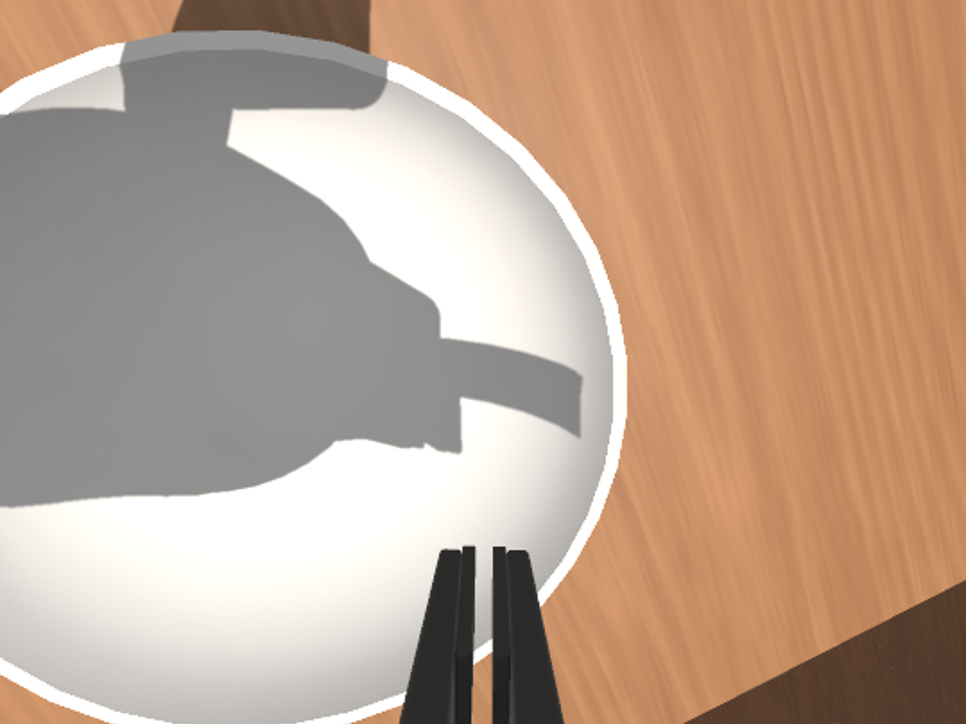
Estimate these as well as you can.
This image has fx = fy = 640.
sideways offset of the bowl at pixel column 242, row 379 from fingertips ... left by 6 cm
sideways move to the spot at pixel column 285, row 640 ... left by 5 cm
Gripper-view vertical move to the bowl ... up
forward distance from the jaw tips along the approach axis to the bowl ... 5 cm
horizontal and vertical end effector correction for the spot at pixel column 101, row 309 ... left by 9 cm; up by 4 cm
